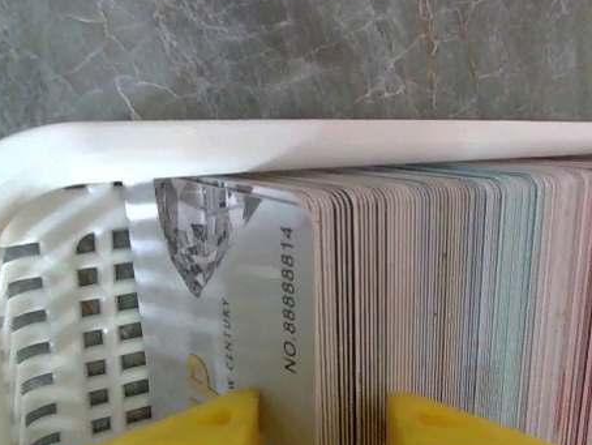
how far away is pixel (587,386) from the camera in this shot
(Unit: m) 0.128m
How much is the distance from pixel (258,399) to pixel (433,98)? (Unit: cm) 10.9cm
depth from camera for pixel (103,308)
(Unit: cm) 11.5cm
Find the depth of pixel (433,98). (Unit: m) 0.156m
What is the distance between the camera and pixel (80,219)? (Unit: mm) 109mm
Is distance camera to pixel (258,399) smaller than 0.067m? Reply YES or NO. NO
